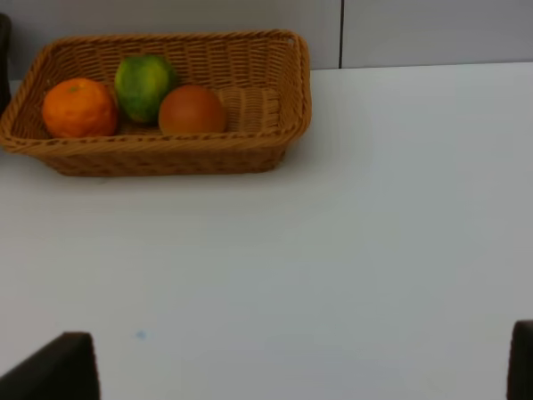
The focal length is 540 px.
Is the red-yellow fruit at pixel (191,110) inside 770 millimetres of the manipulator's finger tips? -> Yep
